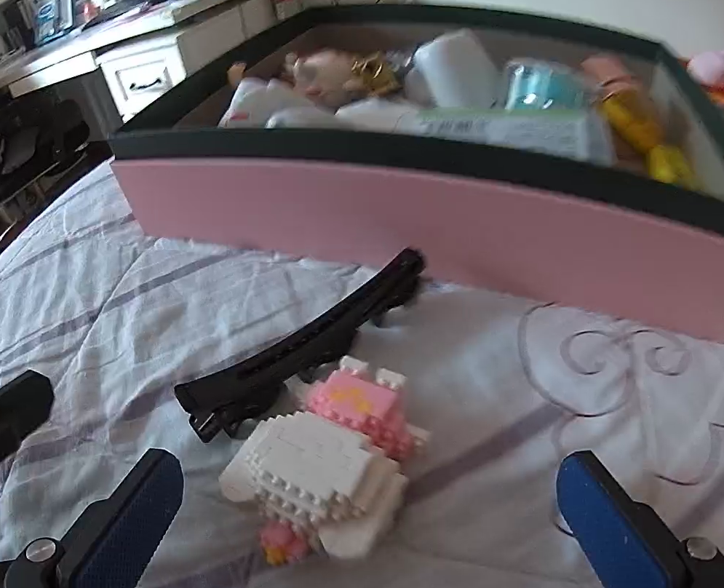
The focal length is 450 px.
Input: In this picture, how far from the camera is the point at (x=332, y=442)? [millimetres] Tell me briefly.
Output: Looks like 105 mm.
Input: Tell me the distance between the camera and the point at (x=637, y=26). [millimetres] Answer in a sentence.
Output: The point at (x=637, y=26) sits about 901 mm away.
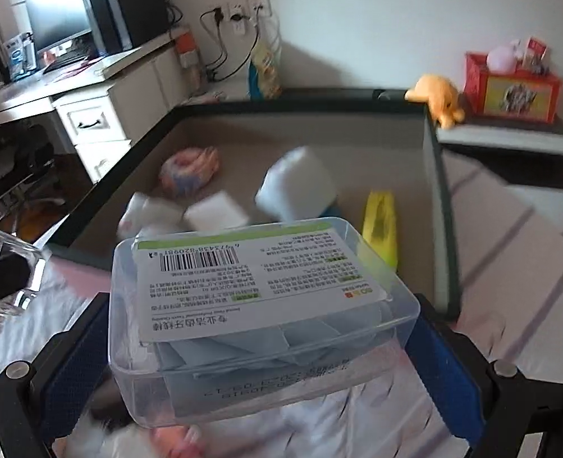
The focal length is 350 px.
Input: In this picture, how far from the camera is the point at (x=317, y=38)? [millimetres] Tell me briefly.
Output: Looks like 1157 mm.
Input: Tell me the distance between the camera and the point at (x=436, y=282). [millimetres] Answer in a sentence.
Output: The point at (x=436, y=282) sits about 206 mm away.
